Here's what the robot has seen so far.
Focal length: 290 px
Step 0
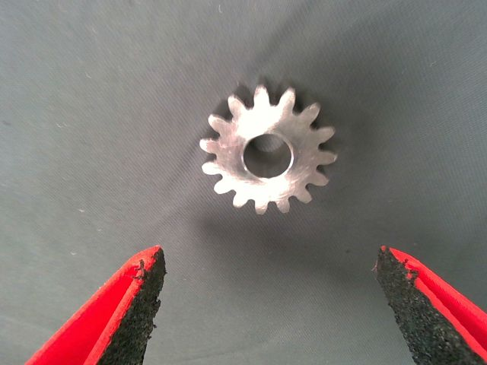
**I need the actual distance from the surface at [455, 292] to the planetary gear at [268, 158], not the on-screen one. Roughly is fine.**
0.07 meters.

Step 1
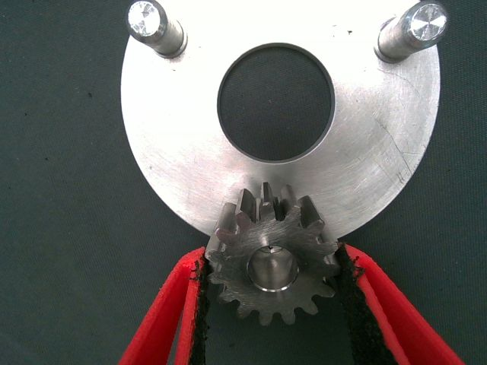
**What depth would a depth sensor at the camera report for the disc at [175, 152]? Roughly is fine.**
0.13 meters.

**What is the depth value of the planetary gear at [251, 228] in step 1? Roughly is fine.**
0.08 meters.

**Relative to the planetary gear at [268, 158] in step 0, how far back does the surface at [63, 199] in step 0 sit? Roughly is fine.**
0.02 meters.

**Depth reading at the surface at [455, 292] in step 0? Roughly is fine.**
0.07 meters.

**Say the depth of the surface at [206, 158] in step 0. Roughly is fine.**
0.12 meters.

